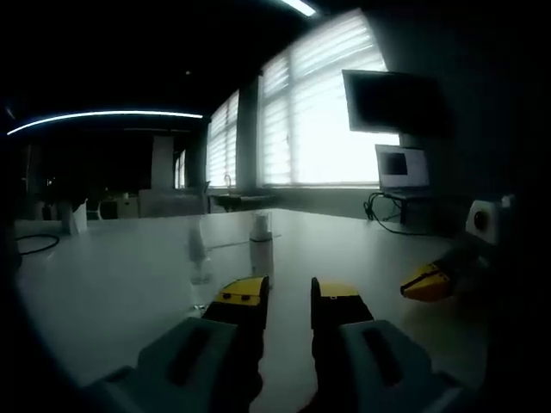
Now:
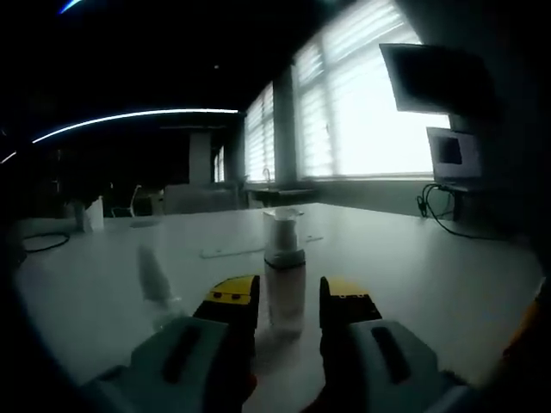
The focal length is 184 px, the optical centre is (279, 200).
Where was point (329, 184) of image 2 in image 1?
[286, 191]
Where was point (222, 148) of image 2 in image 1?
[183, 153]
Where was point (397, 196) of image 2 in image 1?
[349, 202]
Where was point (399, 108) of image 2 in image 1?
[352, 128]
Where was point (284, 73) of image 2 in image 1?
[251, 83]
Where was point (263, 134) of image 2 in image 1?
[225, 141]
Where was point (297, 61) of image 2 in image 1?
[265, 72]
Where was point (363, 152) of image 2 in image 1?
[319, 163]
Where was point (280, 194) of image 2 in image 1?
[241, 200]
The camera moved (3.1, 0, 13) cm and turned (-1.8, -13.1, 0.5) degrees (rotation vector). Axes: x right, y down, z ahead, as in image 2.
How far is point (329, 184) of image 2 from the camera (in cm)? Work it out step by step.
Match in image 1: (286, 191)
Lens distortion: small
With the camera's turn undone = (286, 191) rotated by (1.8, 13.1, -0.5) degrees = (329, 184)
Parallax in x = 329 - 329 = 0 px, too small to triangulate
Depth by eye ≈ 173.6 cm
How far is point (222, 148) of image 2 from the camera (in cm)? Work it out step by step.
Match in image 1: (183, 153)
Lens distortion: too large to triangulate
Depth by eye ≈ 532.1 cm
